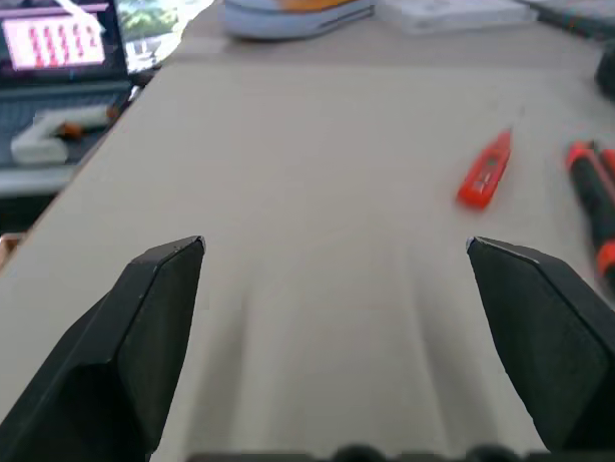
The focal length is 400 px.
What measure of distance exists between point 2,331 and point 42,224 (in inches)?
2.70

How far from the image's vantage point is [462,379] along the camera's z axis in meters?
0.135

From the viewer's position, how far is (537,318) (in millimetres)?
74

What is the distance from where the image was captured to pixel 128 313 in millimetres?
64

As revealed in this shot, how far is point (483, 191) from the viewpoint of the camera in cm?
20.7

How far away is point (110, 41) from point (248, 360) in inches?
26.82

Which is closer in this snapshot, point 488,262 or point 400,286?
point 488,262

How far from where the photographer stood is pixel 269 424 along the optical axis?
0.123 metres

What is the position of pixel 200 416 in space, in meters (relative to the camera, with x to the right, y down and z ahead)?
(-0.034, 0.059, 0.124)

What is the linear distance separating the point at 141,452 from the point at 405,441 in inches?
3.23

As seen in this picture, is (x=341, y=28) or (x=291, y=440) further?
(x=341, y=28)

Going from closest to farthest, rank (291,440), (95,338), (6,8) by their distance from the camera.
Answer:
(95,338), (291,440), (6,8)

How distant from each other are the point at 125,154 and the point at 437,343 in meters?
0.217

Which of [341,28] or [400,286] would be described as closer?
[400,286]

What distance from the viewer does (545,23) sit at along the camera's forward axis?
514 millimetres

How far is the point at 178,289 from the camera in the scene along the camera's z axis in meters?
0.084

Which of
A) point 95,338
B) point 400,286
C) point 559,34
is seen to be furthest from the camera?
point 559,34

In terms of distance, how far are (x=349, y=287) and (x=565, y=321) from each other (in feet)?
0.341

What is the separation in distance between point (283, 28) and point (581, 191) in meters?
0.344

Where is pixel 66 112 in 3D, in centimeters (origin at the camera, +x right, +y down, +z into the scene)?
(-33.7, -16.6, 54.5)

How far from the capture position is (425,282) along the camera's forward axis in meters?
0.169

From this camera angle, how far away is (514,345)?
0.081 meters

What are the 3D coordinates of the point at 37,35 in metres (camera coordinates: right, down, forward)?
(-0.429, -0.312, 0.617)
